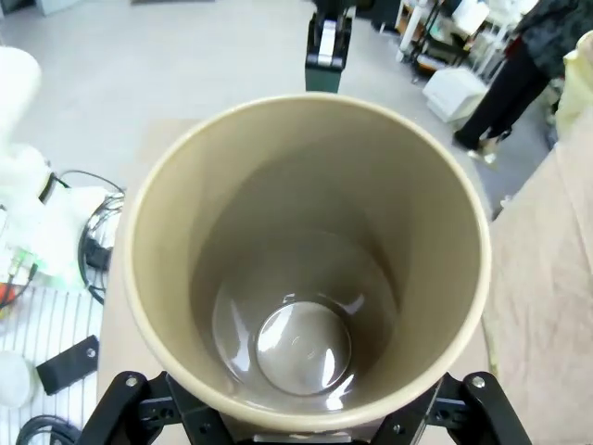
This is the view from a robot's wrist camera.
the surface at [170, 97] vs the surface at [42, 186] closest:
the surface at [42, 186]
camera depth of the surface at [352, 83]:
7 feet
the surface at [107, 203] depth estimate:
2 feet
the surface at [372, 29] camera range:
9 feet
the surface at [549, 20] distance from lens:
4 feet
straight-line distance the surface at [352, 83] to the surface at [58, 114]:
7 feet
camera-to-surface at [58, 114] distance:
5 feet
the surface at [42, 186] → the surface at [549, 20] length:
7 feet
